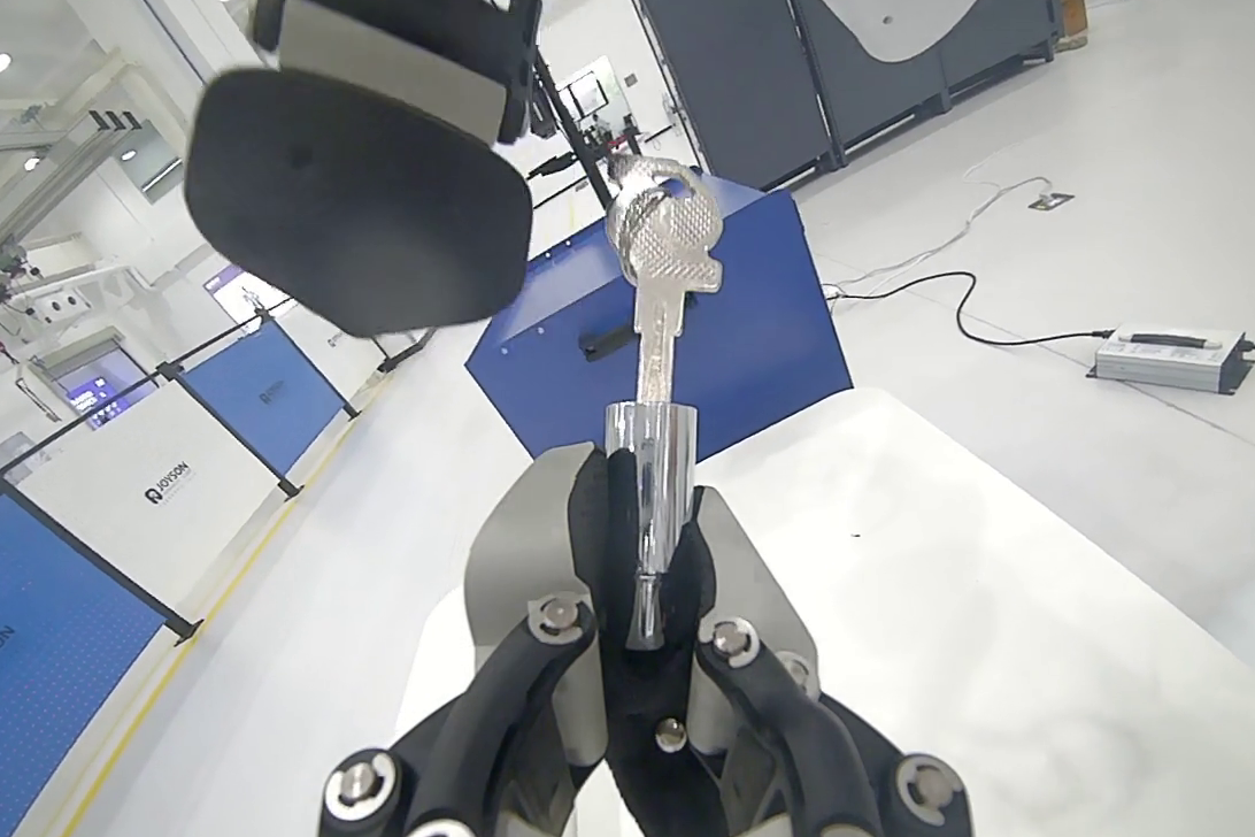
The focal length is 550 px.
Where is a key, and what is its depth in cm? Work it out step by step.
Location: (662, 236)
Edges: (629, 279), (721, 279)
Apparent size = 721 - 629 = 92 px
Real size ≈ 2.0 cm
Depth = focal length * real size / apparent size = 550 * 2.0 / 92 = 12.0 cm
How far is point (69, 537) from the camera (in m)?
2.493
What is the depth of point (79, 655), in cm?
232.0
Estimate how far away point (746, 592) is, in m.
0.095
